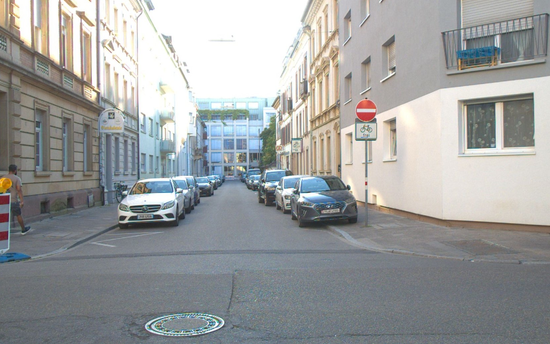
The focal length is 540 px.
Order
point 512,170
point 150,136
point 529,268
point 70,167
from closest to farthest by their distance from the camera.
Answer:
point 529,268 → point 512,170 → point 70,167 → point 150,136

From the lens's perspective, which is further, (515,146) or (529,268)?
(515,146)

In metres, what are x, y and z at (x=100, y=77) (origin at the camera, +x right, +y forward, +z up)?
(-8.44, 25.93, 4.38)

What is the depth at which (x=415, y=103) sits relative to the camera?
15.6 m

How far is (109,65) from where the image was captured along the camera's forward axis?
2795cm

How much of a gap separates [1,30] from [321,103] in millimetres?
21981

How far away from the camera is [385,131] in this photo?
19083mm

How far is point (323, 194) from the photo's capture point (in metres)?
15.9

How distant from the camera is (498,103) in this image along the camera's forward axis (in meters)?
13.1

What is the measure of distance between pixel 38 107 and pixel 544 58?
15.1 m

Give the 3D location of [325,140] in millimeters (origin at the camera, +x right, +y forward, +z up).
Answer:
(3031, 32341, 1820)

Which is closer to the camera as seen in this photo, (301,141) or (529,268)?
(529,268)

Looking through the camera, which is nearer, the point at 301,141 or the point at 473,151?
the point at 473,151

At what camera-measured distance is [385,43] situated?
1876cm

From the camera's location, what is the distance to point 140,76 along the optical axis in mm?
37465

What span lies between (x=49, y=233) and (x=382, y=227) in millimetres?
8885

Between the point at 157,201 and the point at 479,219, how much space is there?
360 inches

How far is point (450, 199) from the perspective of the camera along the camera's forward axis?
13.6 metres

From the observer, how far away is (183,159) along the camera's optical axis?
6454cm

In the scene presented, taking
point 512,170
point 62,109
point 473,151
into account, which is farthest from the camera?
point 62,109

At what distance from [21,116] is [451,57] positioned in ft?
40.7

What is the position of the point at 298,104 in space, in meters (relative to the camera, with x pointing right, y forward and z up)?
(1.99, 45.64, 5.47)

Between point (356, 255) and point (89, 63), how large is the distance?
1852 centimetres
